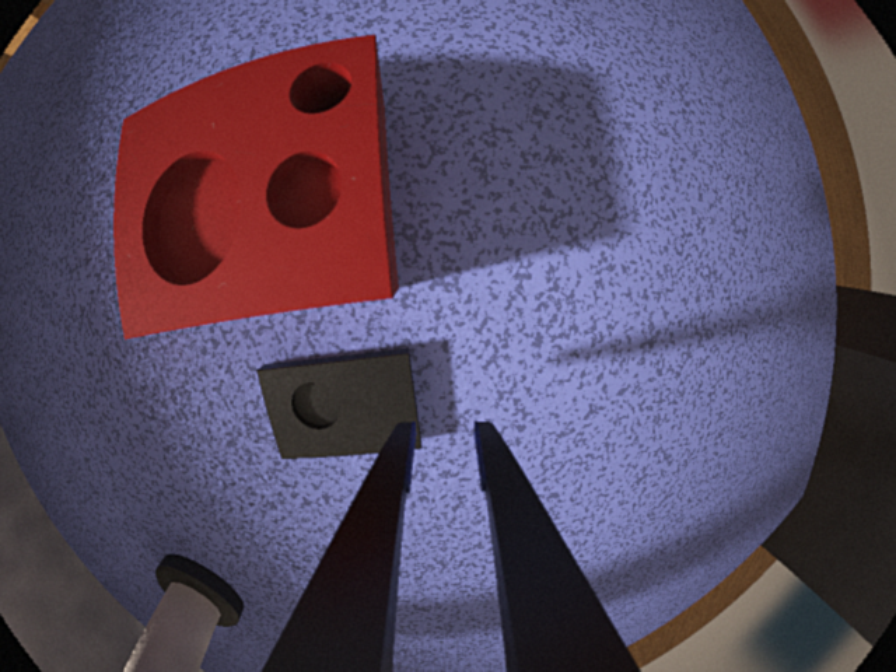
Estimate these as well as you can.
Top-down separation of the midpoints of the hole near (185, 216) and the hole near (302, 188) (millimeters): 45
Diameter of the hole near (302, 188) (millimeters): 25
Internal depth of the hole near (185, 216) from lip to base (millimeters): 11
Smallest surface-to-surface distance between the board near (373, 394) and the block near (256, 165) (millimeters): 29
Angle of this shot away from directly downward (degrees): 13
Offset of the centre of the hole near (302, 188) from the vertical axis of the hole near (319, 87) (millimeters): 36
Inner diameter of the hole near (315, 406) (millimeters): 25
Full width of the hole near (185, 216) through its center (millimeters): 47
